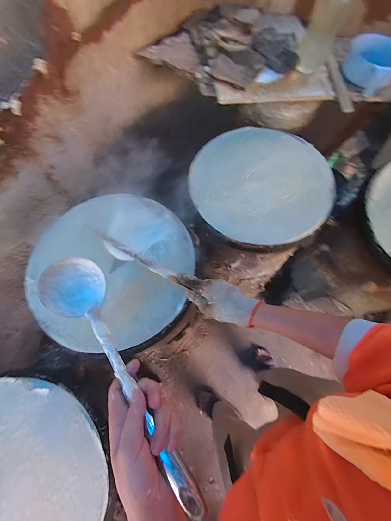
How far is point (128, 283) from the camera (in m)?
0.513
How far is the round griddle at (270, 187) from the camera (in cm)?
62.6
